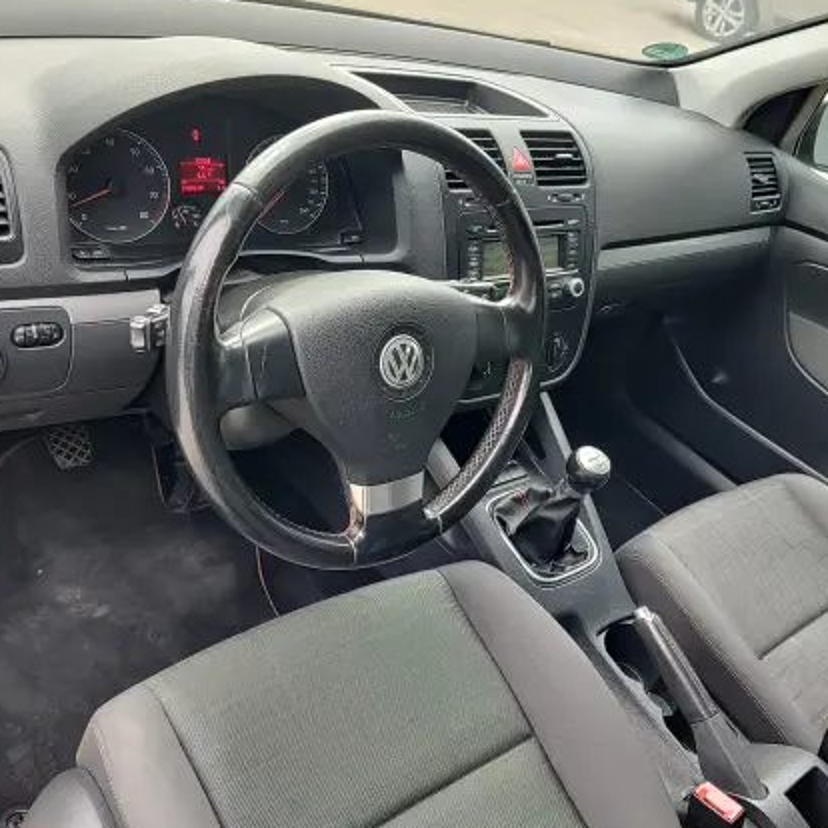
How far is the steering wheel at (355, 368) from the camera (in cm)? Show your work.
Edges: (355, 112), (355, 570)
Physical span ~ 38.3 cm
Span in pixels = 570 - 112 = 458 px
Focal length ~ 850 px
Distance = focal length * physical span / span in pixels = 850 * 38.3 / 458 = 71.1 cm
